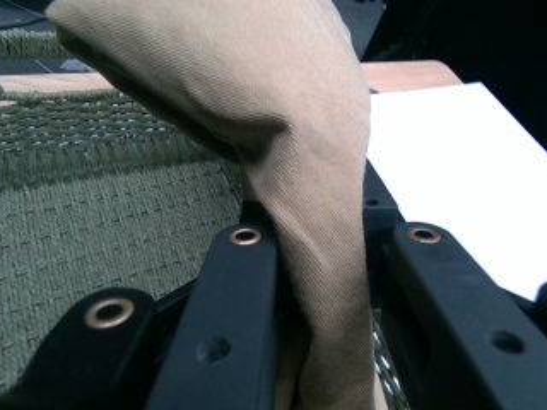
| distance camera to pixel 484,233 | 17.5 in |
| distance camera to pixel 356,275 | 3.3 in |
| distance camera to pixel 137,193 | 13.2 in |
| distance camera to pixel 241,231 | 3.3 in |
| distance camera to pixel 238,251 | 3.0 in |
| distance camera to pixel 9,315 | 10.1 in |
